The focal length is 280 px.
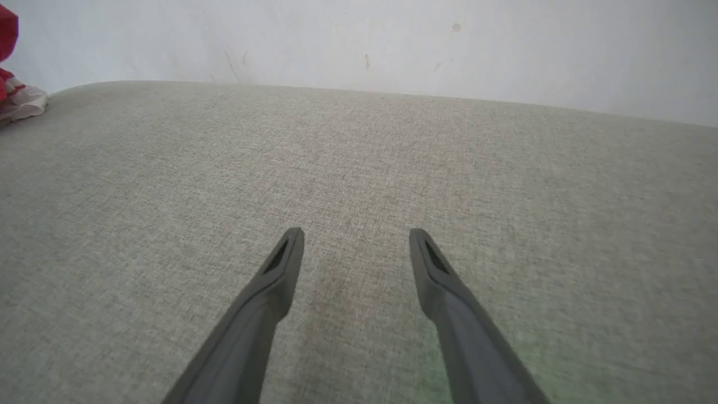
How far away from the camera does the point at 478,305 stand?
2.86 inches

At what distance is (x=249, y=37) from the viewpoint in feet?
1.503

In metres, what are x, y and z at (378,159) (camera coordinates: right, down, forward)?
(0.014, -0.026, 0.179)

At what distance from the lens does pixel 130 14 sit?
0.502 m

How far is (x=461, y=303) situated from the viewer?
73 mm

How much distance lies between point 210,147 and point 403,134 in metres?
0.140

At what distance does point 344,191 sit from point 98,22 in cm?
74.1

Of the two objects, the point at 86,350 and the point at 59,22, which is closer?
the point at 86,350

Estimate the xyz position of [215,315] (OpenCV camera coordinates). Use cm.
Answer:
(-5.4, 4.4, 10.4)

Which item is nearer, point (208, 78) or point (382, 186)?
point (382, 186)

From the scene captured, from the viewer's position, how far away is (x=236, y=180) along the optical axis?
16.6cm

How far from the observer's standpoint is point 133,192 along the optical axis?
16.2 cm

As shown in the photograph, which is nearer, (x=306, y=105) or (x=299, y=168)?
(x=299, y=168)

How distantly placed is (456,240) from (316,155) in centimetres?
10.5

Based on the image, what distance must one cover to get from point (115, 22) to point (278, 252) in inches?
28.71

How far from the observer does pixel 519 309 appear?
101 mm

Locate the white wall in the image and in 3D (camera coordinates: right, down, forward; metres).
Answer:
[392,45], at (0.052, -0.222, 0.394)

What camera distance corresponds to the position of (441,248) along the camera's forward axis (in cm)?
12.3
